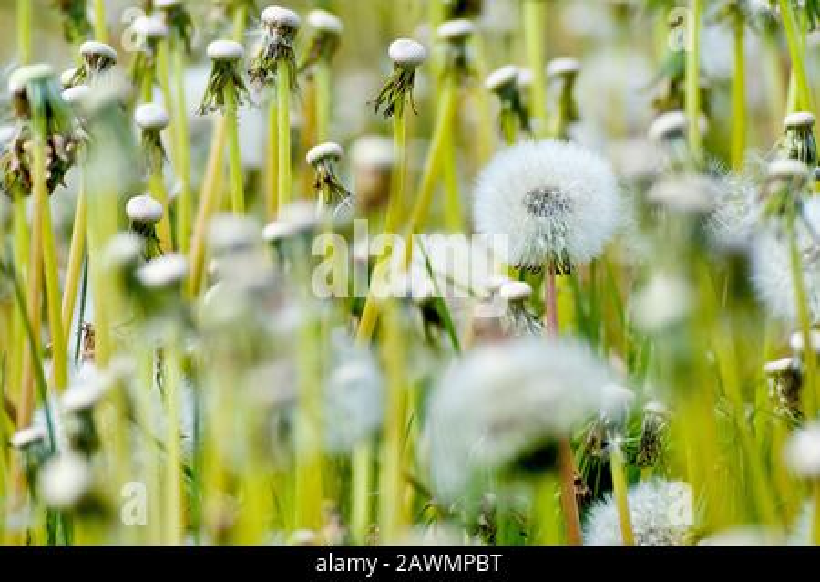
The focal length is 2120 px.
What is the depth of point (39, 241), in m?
0.629
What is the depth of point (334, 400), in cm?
58.1
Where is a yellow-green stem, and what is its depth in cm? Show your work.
Location: (283, 134)
Edge pixels: (283, 61), (283, 207)
Apparent span = 207 - 61 = 146 px
Real span ≈ 4.4 cm
Depth = focal length × real span / apparent span = 2120 × 4.4 / 146 = 63.9 cm
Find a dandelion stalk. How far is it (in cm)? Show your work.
Location: (738, 93)
Edge pixels: (738, 11), (738, 170)
Apparent span = 170 - 11 = 159 px
Real span ≈ 5.6 cm
Depth = focal length × real span / apparent span = 2120 × 5.6 / 159 = 74.7 cm
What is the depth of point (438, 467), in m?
0.639
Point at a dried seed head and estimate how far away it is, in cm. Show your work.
Location: (64, 480)
Edge pixels: (50, 506), (81, 457)
Apparent span = √((81 - 50)² + (506 - 457)²) = 58 px
Real span ≈ 1.4 cm
Depth = focal length × real span / apparent span = 2120 × 1.4 / 58 = 51.2 cm
